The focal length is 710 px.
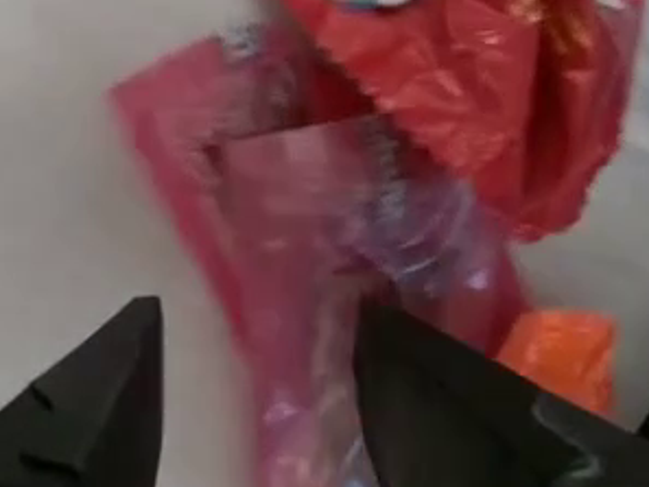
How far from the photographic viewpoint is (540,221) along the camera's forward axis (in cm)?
13.2

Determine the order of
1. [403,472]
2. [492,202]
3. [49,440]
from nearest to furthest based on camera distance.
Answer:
1. [49,440]
2. [403,472]
3. [492,202]

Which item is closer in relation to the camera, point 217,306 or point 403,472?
point 403,472

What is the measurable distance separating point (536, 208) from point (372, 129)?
0.031 metres

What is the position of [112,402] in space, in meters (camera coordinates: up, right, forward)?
(-0.016, -0.021, 0.067)

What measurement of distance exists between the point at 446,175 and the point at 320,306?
34 mm

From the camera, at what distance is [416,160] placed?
0.134 metres

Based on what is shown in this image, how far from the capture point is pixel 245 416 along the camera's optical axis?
0.520ft

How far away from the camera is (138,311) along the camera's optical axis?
93 millimetres

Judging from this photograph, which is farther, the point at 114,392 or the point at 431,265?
the point at 431,265

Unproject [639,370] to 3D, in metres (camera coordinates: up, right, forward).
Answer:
(-0.030, 0.073, 0.186)

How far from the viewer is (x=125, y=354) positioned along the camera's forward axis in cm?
7.9

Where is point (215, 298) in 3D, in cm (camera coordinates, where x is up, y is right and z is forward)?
(-1.1, -2.3, 14.9)

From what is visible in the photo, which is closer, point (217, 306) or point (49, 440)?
point (49, 440)

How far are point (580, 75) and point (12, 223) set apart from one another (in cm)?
10.8

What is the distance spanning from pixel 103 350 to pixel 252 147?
0.198 feet

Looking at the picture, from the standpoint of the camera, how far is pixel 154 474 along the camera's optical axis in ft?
0.285

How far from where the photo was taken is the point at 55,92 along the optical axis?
0.131 metres

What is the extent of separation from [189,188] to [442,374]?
74 mm

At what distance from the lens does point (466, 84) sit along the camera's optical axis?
0.402 feet

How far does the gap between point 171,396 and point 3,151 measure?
0.207 feet

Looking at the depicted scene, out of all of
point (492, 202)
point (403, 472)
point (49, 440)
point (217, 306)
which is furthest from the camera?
point (217, 306)

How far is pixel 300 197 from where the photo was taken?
0.436 ft
